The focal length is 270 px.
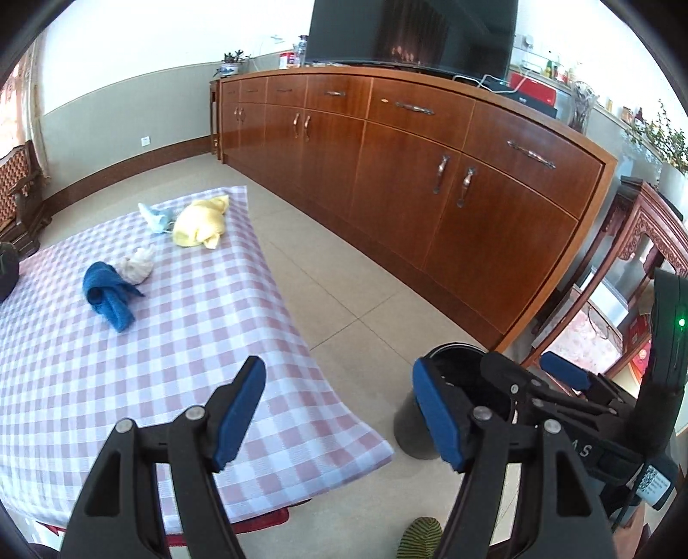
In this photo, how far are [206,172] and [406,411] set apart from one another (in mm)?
2107

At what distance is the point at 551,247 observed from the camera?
1.704 ft

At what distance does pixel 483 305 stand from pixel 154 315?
2.841 feet

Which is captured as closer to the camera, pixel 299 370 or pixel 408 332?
pixel 299 370

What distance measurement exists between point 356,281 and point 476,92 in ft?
2.577

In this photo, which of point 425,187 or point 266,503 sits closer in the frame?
point 266,503

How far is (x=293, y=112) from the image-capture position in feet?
3.377

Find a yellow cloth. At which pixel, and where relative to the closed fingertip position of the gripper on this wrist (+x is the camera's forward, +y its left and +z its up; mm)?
(199, 223), offset (164, 173, 123)

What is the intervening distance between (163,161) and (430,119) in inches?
95.93

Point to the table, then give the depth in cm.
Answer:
[193,344], 22.2 cm

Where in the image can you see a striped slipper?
[419,537]

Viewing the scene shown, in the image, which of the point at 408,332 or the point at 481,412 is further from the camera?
the point at 408,332

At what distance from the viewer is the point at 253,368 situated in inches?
3.98

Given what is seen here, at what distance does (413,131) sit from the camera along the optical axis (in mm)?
686

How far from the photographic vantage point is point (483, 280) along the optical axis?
0.732m

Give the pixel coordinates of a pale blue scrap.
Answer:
[154,217]

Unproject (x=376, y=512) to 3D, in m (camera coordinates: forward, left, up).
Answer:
(0.447, -0.093, -0.509)

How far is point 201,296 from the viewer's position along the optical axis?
0.874ft

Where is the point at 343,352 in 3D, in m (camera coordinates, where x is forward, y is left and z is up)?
(0.771, -0.023, -0.177)

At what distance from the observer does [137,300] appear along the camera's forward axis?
0.815 feet

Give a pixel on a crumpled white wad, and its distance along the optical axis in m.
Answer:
(137,266), 0.254 m

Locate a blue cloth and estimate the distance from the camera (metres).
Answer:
(109, 296), 0.199 metres

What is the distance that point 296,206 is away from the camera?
1.357 m
